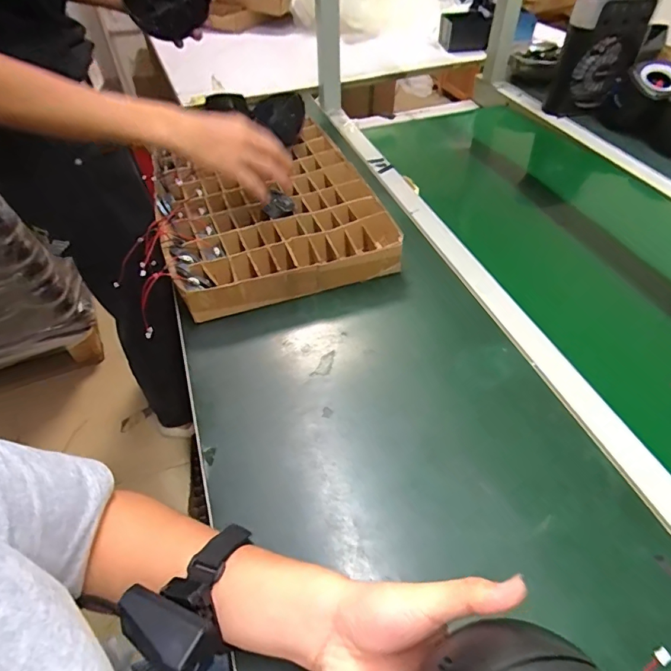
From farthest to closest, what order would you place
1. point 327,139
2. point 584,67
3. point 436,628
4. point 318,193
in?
1. point 584,67
2. point 327,139
3. point 318,193
4. point 436,628

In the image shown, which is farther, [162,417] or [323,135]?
[162,417]

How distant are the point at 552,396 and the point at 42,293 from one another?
1.33 m

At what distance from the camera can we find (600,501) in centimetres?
42.7

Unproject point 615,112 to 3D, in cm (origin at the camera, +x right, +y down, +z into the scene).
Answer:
(57.8, -45.9, 92.7)

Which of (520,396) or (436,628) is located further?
(520,396)

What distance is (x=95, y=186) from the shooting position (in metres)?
0.78

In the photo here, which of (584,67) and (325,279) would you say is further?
(584,67)

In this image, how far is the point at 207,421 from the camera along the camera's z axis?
19.84 inches

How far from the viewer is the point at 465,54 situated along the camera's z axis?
128.9cm

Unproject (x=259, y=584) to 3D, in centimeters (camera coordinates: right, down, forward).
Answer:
(-5.2, 17.3, 31.1)

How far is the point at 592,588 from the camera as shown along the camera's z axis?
376mm

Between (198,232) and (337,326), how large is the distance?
247mm

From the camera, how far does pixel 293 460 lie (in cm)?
47.2

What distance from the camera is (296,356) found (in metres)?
0.56

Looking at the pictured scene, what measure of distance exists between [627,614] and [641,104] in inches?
37.09

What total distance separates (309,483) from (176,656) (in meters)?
0.20

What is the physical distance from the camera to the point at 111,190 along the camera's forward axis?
0.81 meters

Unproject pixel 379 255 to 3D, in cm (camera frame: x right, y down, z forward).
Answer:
(6.0, -10.9, 61.5)

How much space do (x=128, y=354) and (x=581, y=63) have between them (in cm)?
118.0

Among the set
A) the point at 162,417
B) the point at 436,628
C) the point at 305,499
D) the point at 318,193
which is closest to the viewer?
the point at 436,628

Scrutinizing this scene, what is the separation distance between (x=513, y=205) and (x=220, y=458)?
0.96m

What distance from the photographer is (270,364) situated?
55.3cm
